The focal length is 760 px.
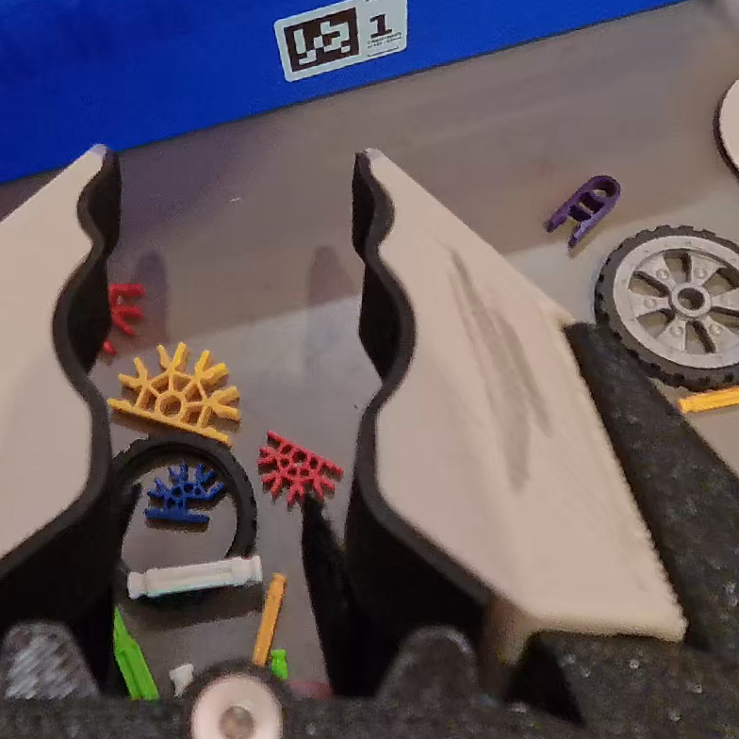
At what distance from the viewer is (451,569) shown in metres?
0.073

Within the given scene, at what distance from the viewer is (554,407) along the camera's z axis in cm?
8.8

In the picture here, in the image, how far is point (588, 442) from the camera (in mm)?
85

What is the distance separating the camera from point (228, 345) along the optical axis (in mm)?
224

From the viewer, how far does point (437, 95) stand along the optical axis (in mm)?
250

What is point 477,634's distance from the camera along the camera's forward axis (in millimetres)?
73

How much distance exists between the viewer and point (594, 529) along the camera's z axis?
7.7 cm
